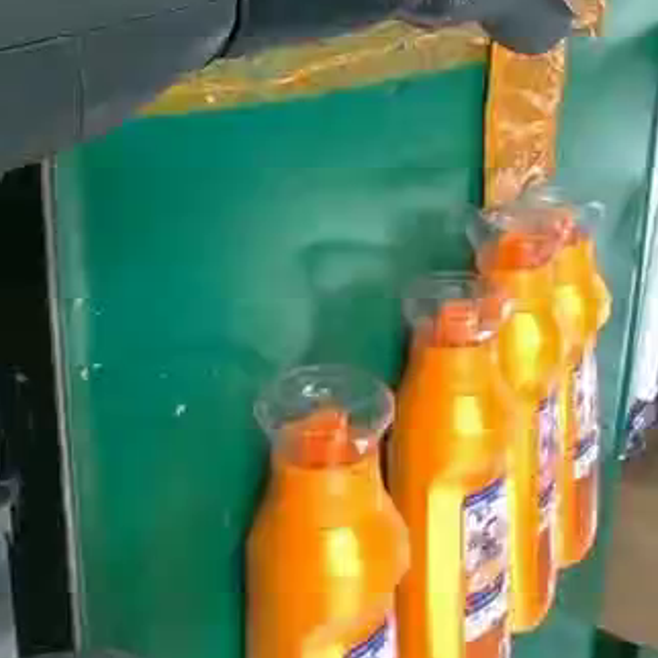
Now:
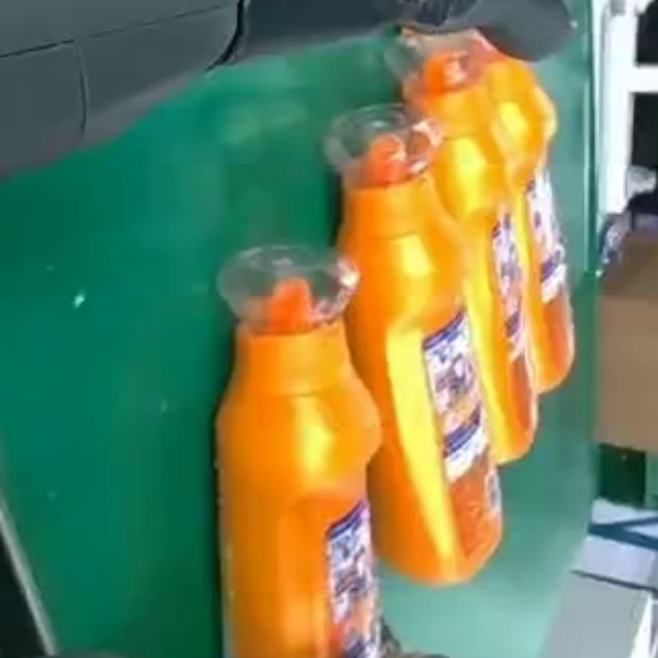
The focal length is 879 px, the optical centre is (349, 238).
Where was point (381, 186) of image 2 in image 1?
[447, 347]
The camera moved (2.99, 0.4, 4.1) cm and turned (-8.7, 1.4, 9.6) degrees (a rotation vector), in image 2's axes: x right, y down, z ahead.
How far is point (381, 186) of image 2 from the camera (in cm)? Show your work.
In image 1: (447, 347)
Lens distortion: small
With the camera's turn undone = (447, 347) rotated by (8.7, -1.4, -9.6) degrees = (430, 198)
Shift in x = 430 - 381 = 49 px
Pixels from centre = 430 - 349 = 81 px
Depth = (focal length * move right - pixels from centre * move ahead) / shift = (879 * 2.99 - 81 * 4.1) / 49 = (2628.21 - 332.1) / 49 = 2296.11 / 49 = 46.9 cm
